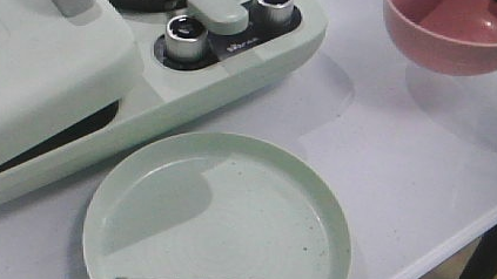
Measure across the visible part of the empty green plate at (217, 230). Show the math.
Real size ≈ 18.6 cm
Edges: (92, 200), (350, 256)
Size in the image = √((350 − 92)² + (256 − 200)²) = 264 px
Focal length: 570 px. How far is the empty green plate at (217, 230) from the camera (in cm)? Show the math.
Distance from the camera = focal length × real size / size in the image = 570 × 18.6 / 264 = 40.2 cm
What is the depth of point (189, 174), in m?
0.447
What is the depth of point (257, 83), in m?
0.469
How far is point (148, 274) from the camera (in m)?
0.396
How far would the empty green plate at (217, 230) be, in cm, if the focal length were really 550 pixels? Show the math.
Distance from the camera = focal length × real size / size in the image = 550 × 18.6 / 264 = 38.8 cm
